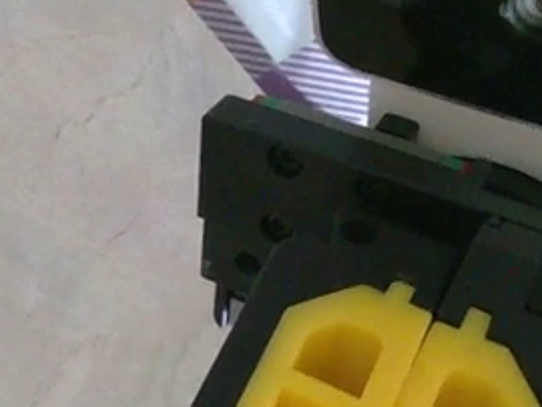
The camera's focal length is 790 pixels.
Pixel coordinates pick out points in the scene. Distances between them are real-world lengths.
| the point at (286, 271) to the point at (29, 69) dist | 38.5 cm |
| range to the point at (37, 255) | 41.0 cm |
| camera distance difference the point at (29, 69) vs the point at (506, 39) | 36.4 cm |
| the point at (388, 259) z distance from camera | 12.0 cm |
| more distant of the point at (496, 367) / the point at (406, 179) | the point at (406, 179) |
